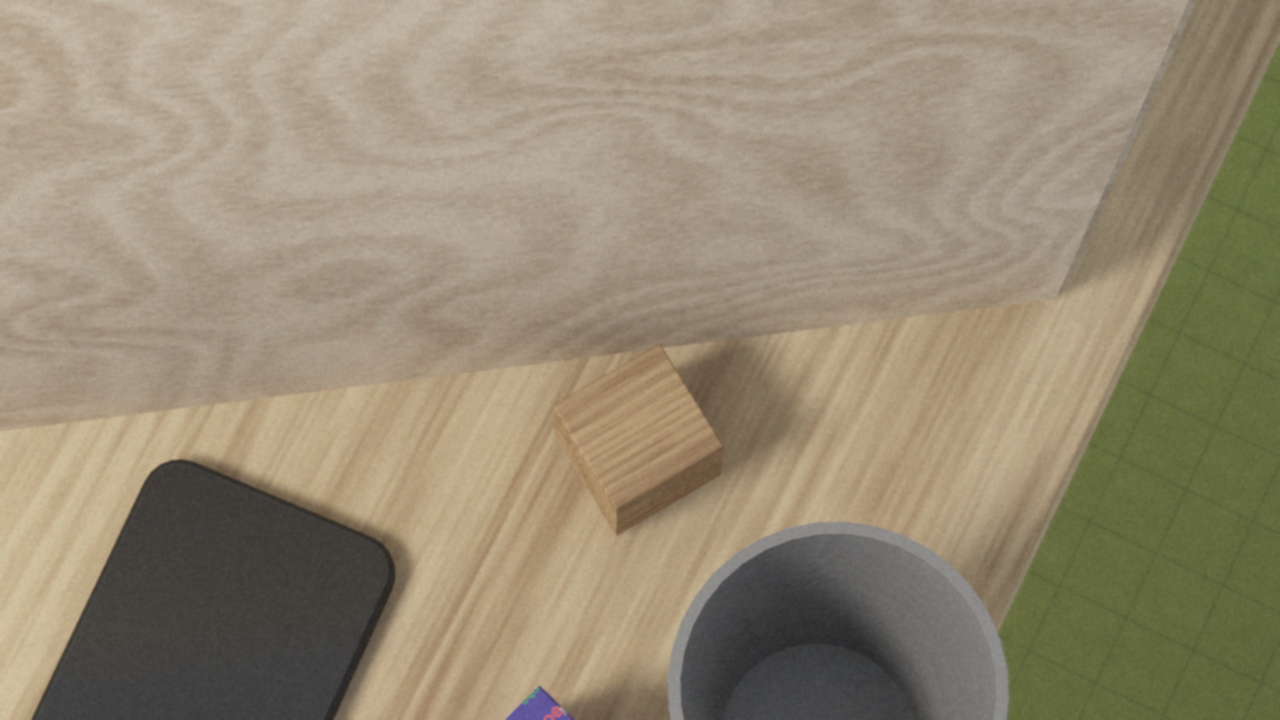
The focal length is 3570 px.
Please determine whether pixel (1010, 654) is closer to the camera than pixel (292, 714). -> No
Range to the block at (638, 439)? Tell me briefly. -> It's roughly 0.918 m from the lens.
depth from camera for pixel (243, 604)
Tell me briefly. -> Pixel (243, 604) sits about 0.930 m away.
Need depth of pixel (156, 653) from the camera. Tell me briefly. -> I'd say 0.926 m.
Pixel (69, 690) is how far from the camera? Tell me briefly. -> I'd estimate 0.923 m.
